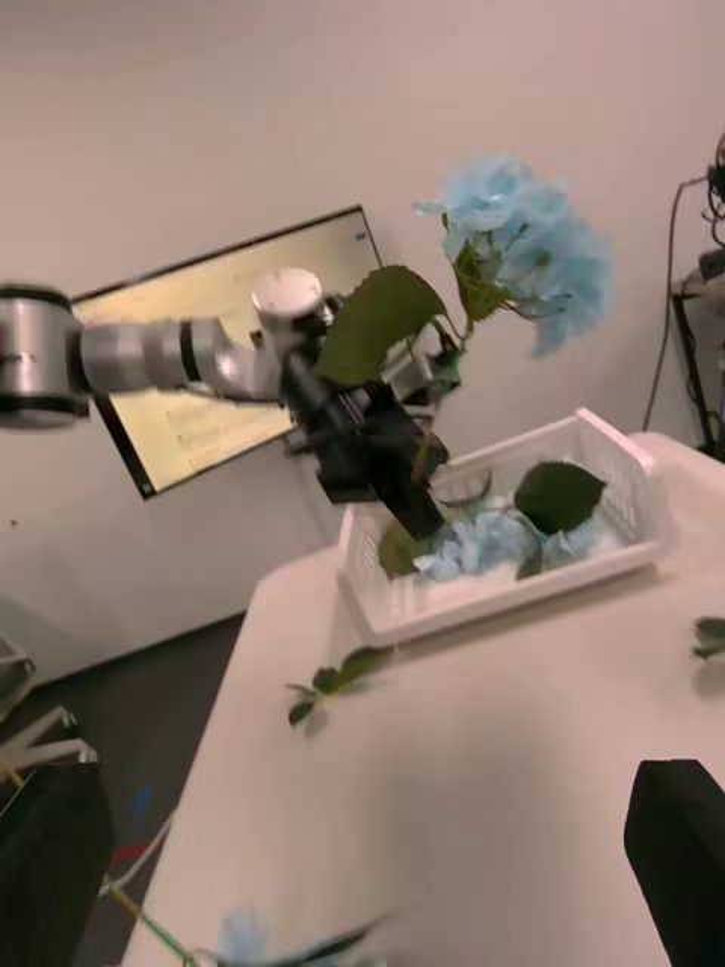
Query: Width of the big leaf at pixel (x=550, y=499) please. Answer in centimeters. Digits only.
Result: 9.3
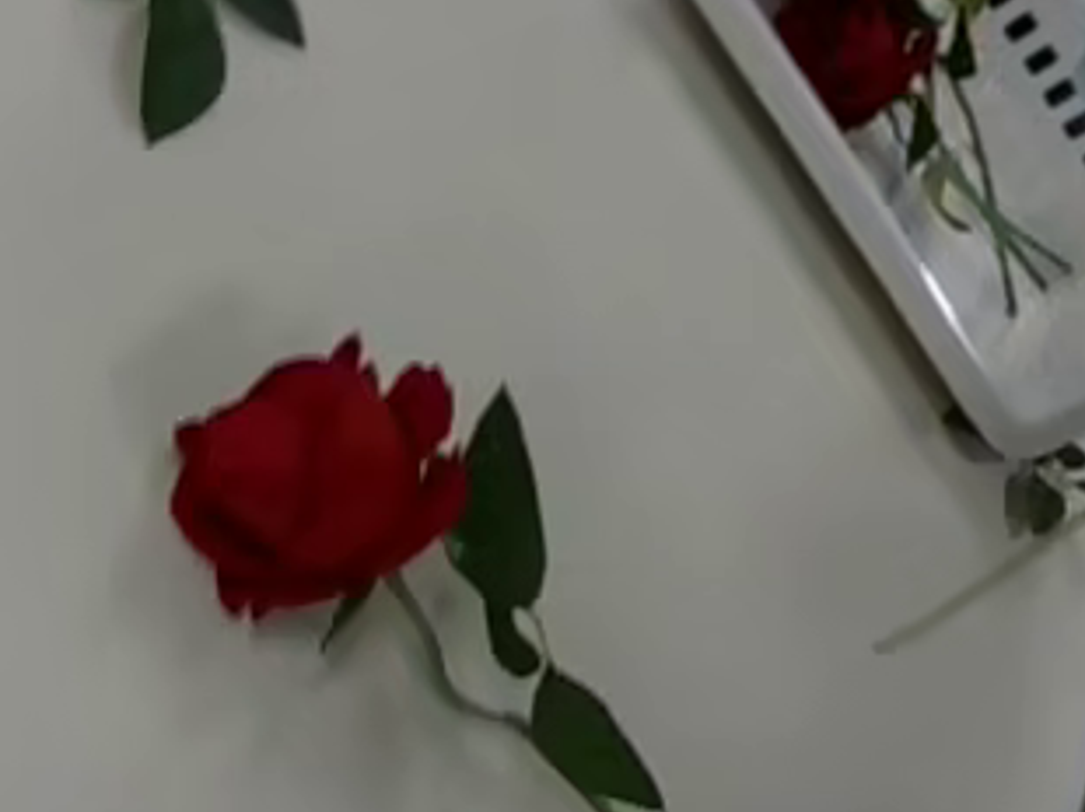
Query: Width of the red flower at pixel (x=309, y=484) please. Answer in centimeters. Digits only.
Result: 9.1
